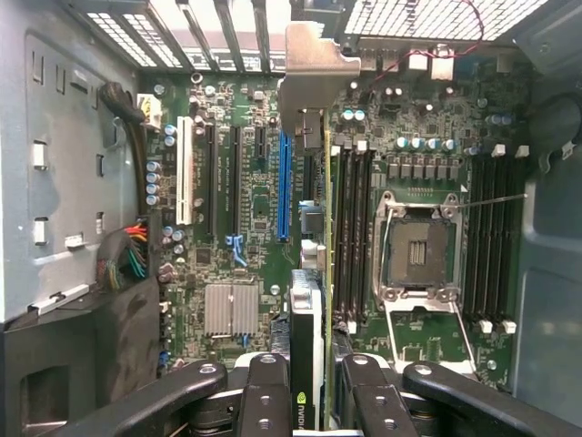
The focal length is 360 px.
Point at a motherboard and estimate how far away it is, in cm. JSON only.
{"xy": [246, 237], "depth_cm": 30.3}
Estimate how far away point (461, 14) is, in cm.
22.3
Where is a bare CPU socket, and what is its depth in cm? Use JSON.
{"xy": [416, 250], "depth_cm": 30.6}
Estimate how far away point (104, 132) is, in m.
0.24
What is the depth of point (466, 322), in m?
0.31
